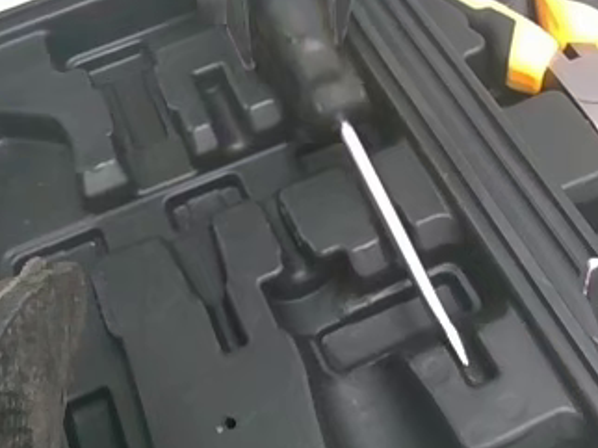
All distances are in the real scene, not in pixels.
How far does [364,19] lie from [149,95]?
0.075 meters

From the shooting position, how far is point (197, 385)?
182mm

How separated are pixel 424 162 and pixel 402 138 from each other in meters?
0.012

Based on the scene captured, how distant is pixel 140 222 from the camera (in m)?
0.218

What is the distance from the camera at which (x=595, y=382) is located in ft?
0.563

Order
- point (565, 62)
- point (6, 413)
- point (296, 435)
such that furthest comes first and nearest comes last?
point (565, 62)
point (296, 435)
point (6, 413)

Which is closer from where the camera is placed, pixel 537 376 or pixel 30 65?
pixel 537 376

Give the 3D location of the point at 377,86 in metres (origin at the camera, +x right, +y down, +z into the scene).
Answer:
(0.024, -0.041, 0.222)

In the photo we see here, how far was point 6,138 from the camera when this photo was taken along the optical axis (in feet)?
0.790

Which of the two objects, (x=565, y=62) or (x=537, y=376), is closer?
(x=537, y=376)

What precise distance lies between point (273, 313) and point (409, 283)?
0.123ft

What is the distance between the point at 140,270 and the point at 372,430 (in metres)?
0.076

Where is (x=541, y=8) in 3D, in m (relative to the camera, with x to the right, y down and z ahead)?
(0.079, -0.070, 0.240)

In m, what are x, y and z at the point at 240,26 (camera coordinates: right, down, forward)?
(-0.018, -0.061, 0.228)

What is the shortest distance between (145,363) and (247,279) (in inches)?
1.35

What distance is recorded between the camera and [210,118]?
232 mm

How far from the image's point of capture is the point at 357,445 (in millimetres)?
179

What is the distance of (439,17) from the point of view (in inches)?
9.33

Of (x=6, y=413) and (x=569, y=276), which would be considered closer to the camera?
(x=6, y=413)

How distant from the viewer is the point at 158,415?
0.588ft

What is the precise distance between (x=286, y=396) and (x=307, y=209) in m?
0.054

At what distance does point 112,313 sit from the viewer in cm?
19.6

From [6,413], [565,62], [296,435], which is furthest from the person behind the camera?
[565,62]
